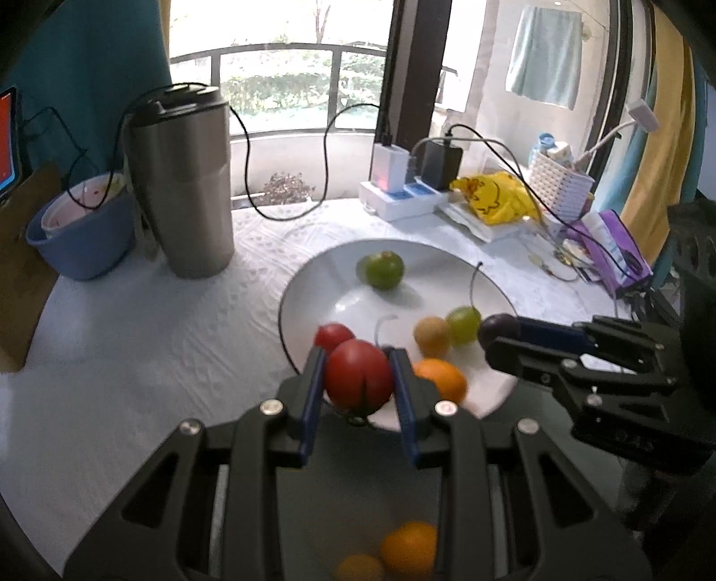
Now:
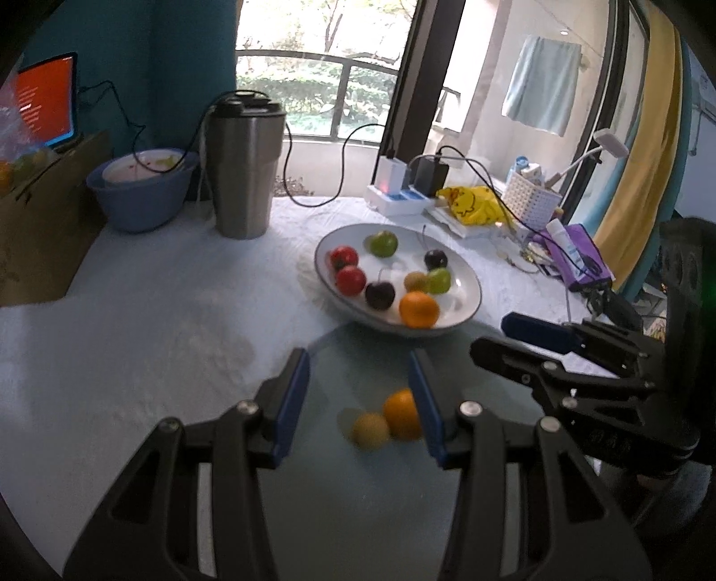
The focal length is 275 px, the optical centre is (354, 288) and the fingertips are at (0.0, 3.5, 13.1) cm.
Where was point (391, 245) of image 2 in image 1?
[394, 270]
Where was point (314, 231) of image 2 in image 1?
[291, 255]
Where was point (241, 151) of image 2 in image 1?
[173, 163]
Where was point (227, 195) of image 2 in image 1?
[167, 222]
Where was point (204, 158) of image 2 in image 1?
[129, 181]
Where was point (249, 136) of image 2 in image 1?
[180, 143]
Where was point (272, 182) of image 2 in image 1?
[227, 195]
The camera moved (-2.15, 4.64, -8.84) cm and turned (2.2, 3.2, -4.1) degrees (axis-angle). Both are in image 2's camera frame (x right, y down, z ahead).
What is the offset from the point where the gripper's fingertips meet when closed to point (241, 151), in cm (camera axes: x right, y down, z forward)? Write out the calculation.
Same point in image 1: (173, 163)
Lens distortion: too large to triangulate
Depth by eye ≈ 23.8 cm
Right of the camera ≈ -11.6 cm
Down from the camera ≈ -14.0 cm
From the fingertips = (right, down, depth) - fingertips = (-11.6, -14.0, 23.8) - (0.0, 3.5, 13.1) = (-11.6, -17.5, 10.7) cm
Between the fingers? no
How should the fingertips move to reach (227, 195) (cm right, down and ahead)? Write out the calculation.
Same point in image 1: (167, 222)
Lens distortion: too large to triangulate
Depth by eye ≈ 26.6 cm
Right of the camera ≈ -14.0 cm
Down from the camera ≈ -10.3 cm
From the fingertips = (right, down, depth) - fingertips = (-14.0, -10.3, 26.6) - (0.0, 3.5, 13.1) = (-14.0, -13.8, 13.5) cm
Between the fingers? no
